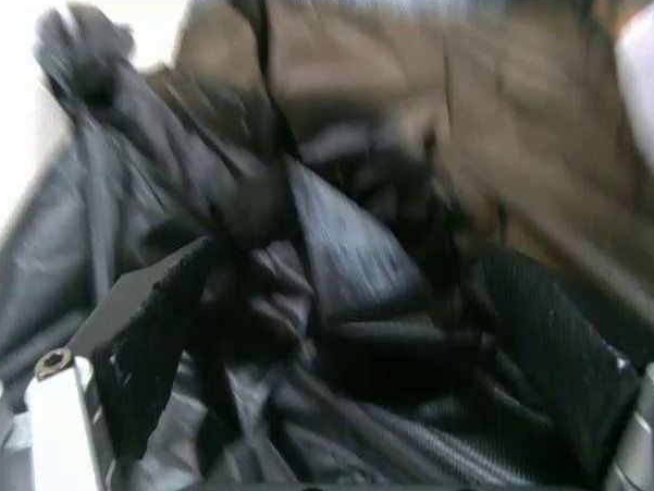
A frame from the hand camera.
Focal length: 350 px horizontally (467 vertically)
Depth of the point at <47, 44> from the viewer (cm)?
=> I'd estimate 24.9 centimetres.
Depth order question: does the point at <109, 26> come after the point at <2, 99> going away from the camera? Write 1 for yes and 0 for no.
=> 1
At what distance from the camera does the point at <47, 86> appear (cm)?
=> That's 25.2 centimetres.
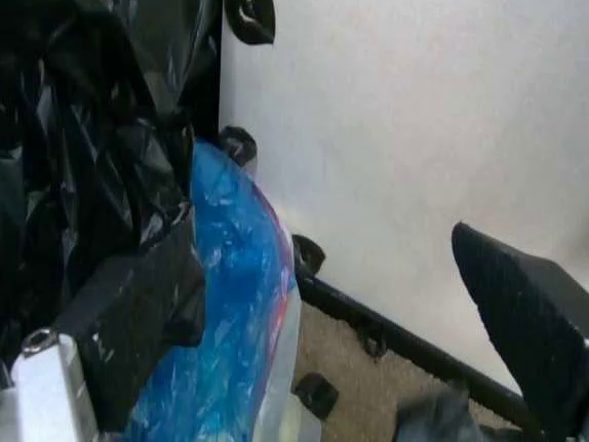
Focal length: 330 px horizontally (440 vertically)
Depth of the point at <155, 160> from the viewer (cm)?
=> I'd estimate 30.1 centimetres.
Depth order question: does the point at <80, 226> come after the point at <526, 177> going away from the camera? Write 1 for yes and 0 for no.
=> 0
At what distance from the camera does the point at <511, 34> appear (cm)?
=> That's 30.6 centimetres.
